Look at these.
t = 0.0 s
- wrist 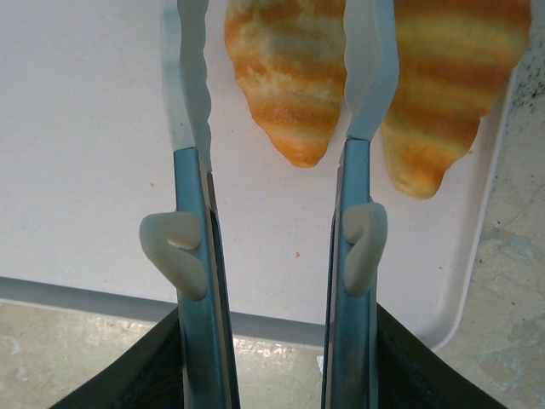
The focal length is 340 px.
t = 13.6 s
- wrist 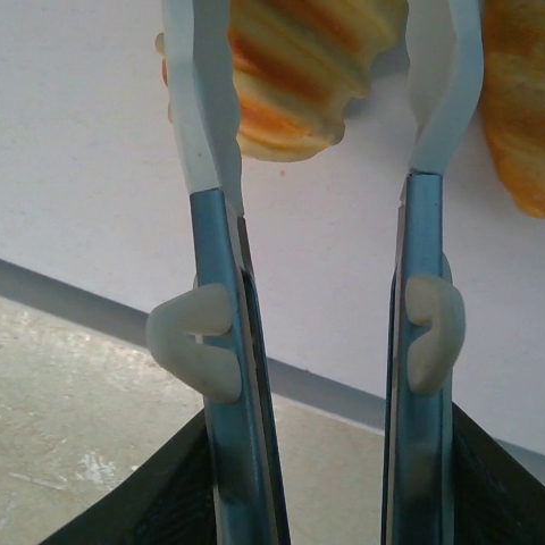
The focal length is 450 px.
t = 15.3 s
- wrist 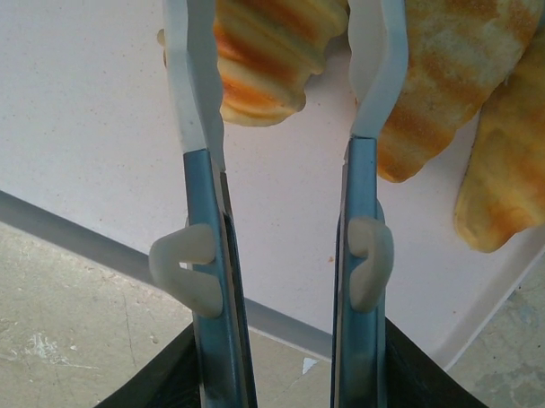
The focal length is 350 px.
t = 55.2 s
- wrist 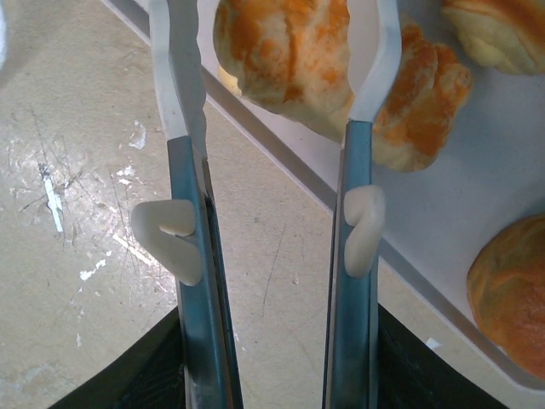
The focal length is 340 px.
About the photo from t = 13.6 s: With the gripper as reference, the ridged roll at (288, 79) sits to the left.
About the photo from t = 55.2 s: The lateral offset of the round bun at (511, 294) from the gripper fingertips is 11.8 centimeters right.
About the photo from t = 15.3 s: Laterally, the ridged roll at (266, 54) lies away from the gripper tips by 0.9 centimeters left.
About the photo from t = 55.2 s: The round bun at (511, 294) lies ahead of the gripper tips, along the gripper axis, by 5.8 centimeters.
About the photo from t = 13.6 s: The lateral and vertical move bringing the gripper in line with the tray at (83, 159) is 9.4 centimeters left and 3.2 centimeters up.
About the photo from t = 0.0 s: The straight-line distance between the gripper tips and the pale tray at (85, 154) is 17.6 centimeters.
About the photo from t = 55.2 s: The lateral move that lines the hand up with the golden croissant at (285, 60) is 0.2 centimeters right.
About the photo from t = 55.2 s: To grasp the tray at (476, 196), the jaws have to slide right.
